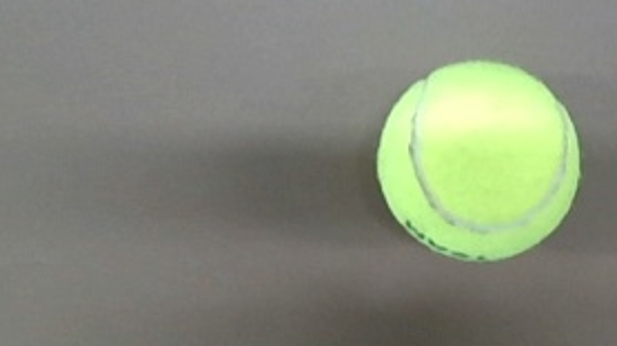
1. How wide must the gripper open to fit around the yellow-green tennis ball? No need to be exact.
6cm.
